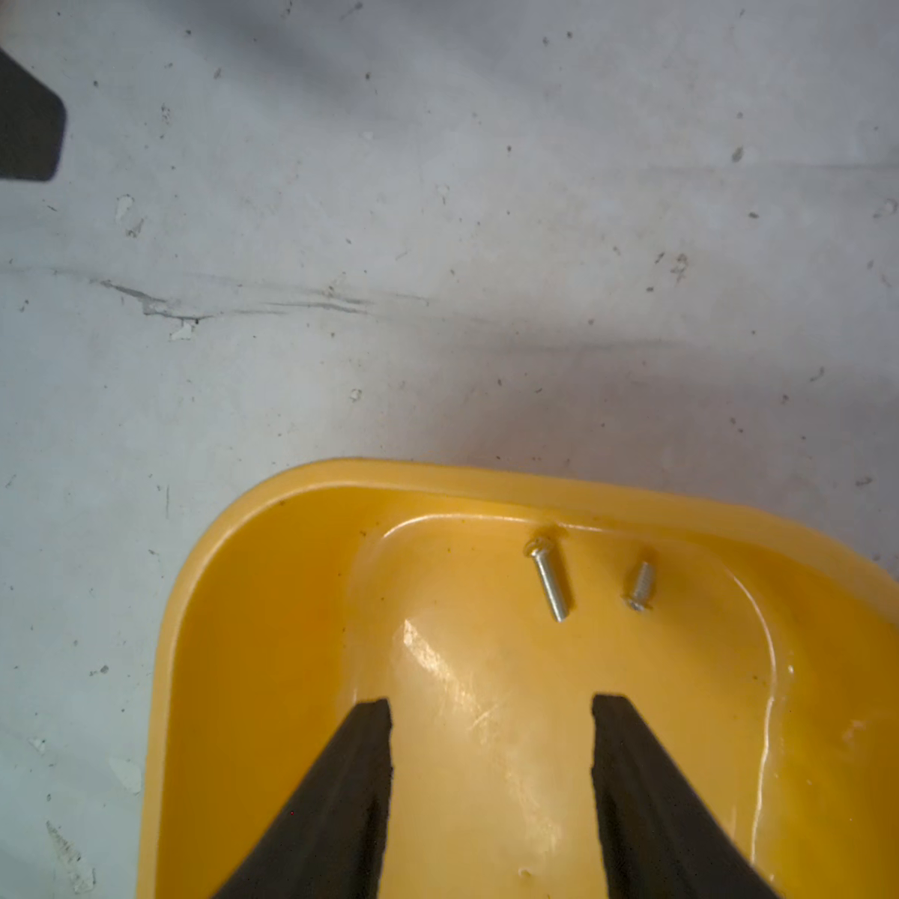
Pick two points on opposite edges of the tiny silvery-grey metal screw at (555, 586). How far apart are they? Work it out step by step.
Actual span ≈ 2.4 cm
Edges: (534, 539), (568, 613)
Apparent span = √((568 - 534)² + (613 - 539)²) = 81 px
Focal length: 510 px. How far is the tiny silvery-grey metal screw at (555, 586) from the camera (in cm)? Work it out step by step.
Depth = focal length · actual span / apparent span = 510 · 2.4 / 81 = 15.1 cm
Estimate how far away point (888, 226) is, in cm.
13.8
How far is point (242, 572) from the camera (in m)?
0.122
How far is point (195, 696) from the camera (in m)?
0.121
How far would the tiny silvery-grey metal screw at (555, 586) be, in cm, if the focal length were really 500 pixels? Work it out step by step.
Depth = focal length · actual span / apparent span = 500 · 2.4 / 81 = 14.8 cm
